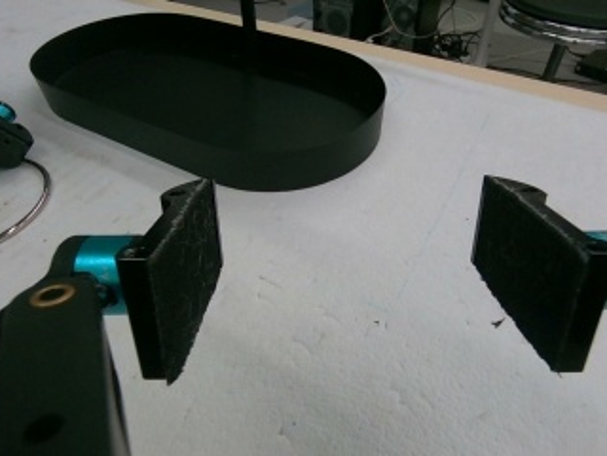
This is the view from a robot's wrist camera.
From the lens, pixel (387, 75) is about 35.8 centimetres away.
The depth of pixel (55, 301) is 7.2 centimetres.
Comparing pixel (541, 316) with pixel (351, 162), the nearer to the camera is pixel (541, 316).
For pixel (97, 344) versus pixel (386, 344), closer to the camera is pixel (97, 344).
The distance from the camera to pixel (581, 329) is 7.7 centimetres.
